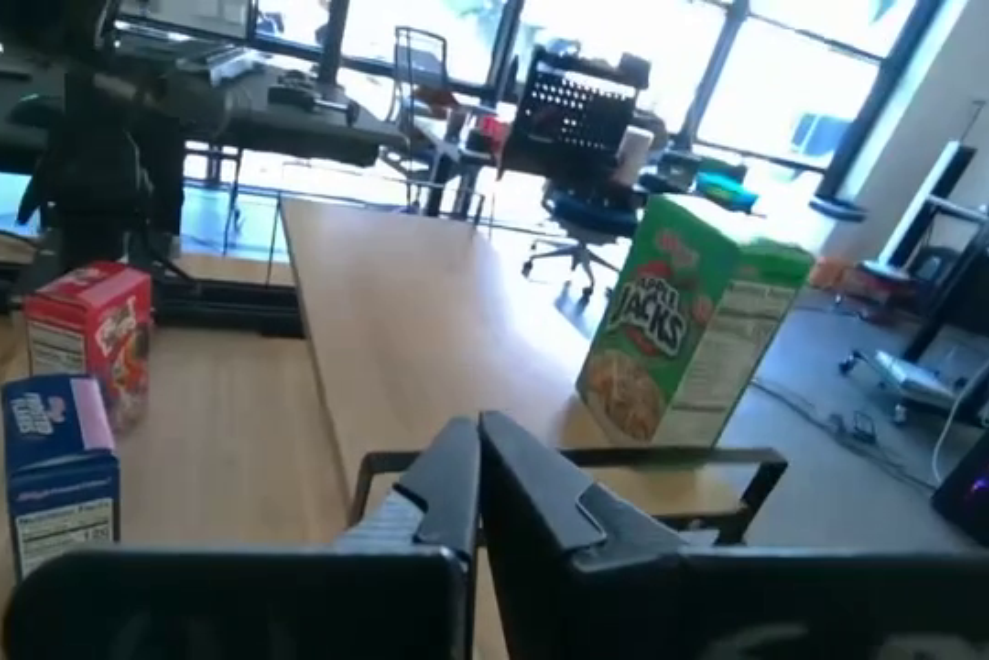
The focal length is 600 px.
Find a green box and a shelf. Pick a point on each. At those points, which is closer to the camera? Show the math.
Green box: pixel (689, 321), depth ≈ 26.5 cm
Shelf: pixel (414, 301), depth ≈ 41.7 cm
Depths: 26.5 < 41.7
Closer to the camera: green box
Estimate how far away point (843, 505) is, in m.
2.135
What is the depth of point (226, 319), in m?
0.608
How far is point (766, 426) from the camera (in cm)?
252.3
